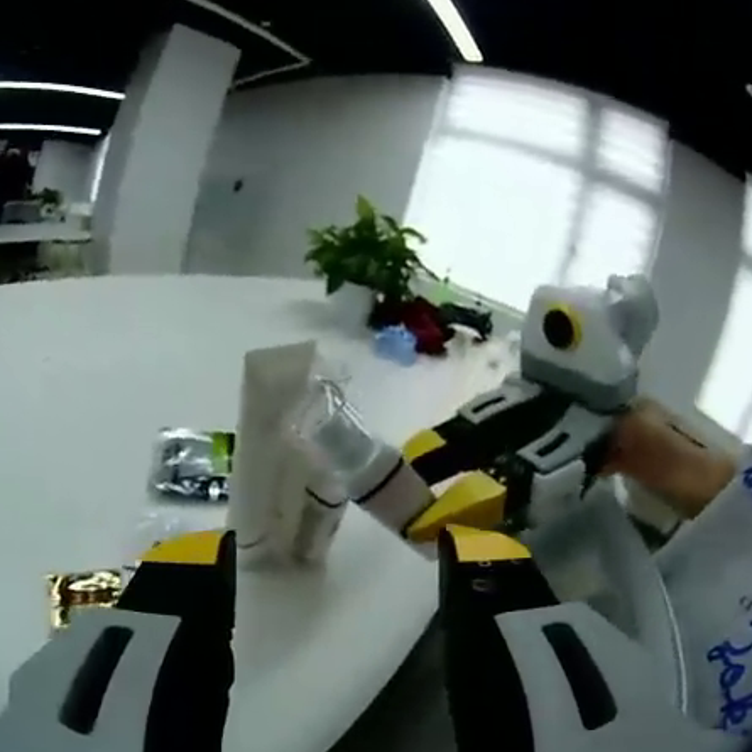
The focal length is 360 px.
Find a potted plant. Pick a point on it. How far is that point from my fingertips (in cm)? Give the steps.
Where the fingertips would meet: pixel (319, 518), depth ≈ 12.4 cm
Potted plant: pixel (367, 262), depth ≈ 92.6 cm
Forward = object depth - fingertip depth = 92.6 - 12.4 = 80.2 cm
Right of the fingertips ≈ 11.3 cm
Down from the fingertips ≈ -36.5 cm
Straight-line distance = √(forward² + right² + down²) = √(80.2² + 11.3² + (-36.5)²) = 88.8 cm
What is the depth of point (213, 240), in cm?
309.4
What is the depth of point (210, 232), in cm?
310.2
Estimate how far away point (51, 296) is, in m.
0.674
